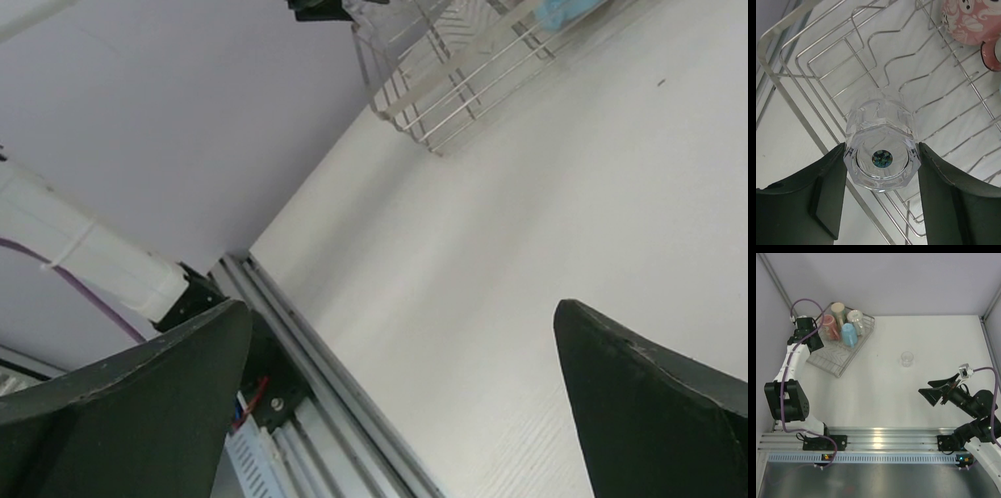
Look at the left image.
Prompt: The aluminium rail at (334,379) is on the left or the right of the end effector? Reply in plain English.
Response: The side of the gripper that the aluminium rail at (334,379) is on is the left.

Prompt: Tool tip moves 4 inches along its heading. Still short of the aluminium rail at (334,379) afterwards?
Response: yep

